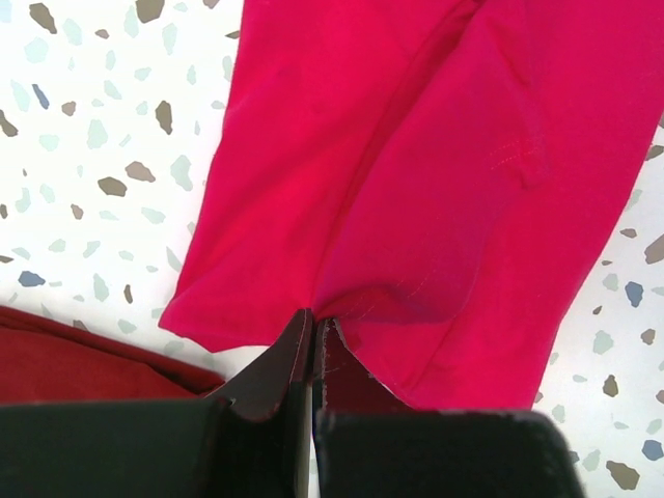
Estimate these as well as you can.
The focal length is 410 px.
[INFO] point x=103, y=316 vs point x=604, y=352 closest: point x=604, y=352
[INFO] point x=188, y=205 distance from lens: 25.9 cm
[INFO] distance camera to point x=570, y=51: 19.3 cm
